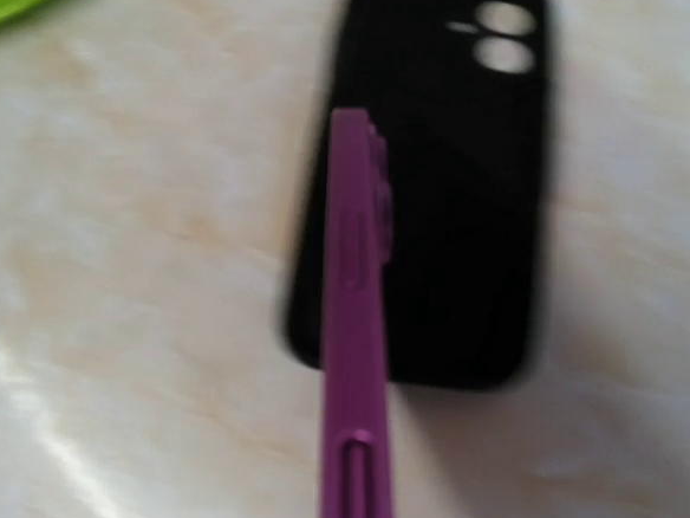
Hey, which is nearer the camera, the spot at pixel (663, 471) or the spot at pixel (360, 428)? Format: JSON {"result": "spot at pixel (360, 428)"}
Where along the depth axis is the spot at pixel (284, 315), counting from the camera? Report lengths in millimeters. Format: JSON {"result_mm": 184}
What's the distance to the spot at pixel (583, 256) from the camera position? Report lengths in millimeters. Format: JSON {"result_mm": 187}
Estimate the camera's range to the spot at pixel (425, 220). Report lengths in millimeters. Format: JSON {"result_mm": 189}
What distance separates the spot at pixel (178, 65) from the camera? Report lengths in millimeters. Format: JSON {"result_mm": 208}
How far away from the viewer does the spot at pixel (357, 8) sit? Report lengths in millimeters. Format: JSON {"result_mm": 212}
